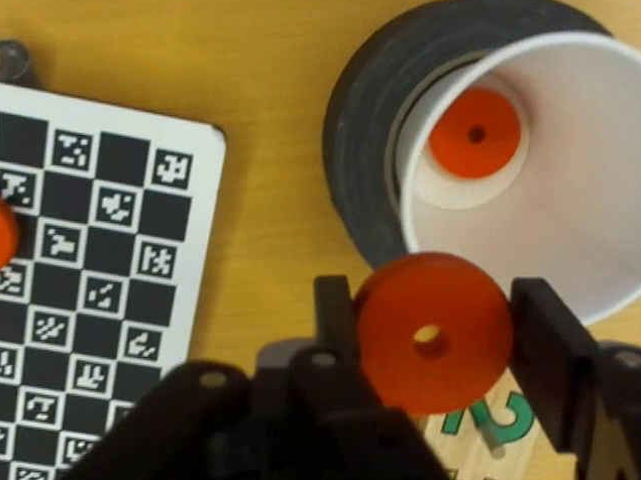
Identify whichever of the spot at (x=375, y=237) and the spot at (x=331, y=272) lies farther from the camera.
the spot at (x=331, y=272)

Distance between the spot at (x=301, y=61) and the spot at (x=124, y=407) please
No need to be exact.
0.17m

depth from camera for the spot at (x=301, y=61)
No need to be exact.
0.31m

